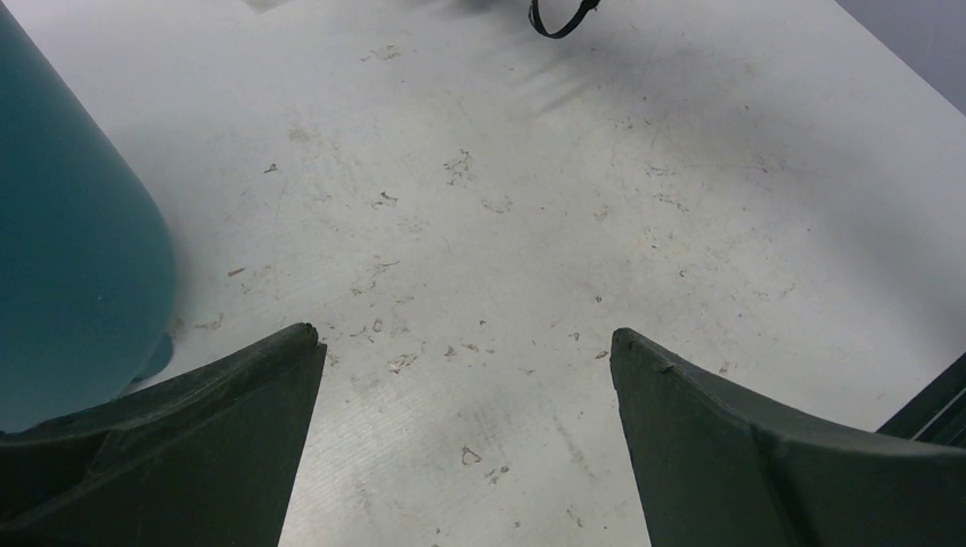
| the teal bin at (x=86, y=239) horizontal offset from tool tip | 0.179 m left. |
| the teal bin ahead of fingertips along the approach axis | 0.073 m. |
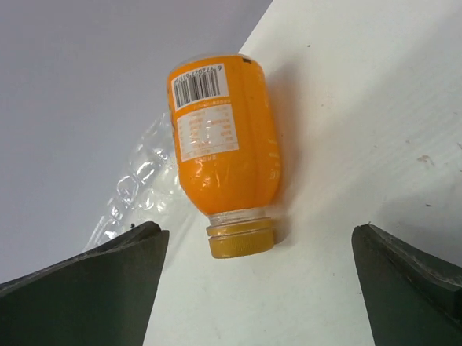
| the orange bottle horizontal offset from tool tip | 0.018 m left. |
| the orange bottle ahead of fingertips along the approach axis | 0.054 m. |
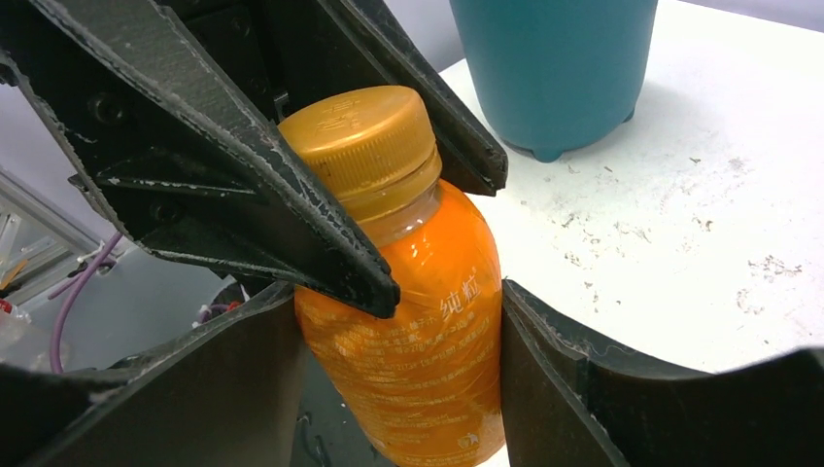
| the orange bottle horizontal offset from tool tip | 0.003 m right. |
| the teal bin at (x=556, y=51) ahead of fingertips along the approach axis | 0.328 m. |
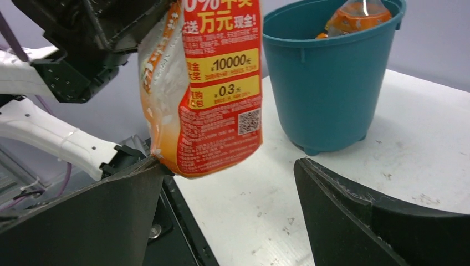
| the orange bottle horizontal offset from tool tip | 0.213 m right. |
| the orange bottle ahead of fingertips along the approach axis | 0.316 m. |
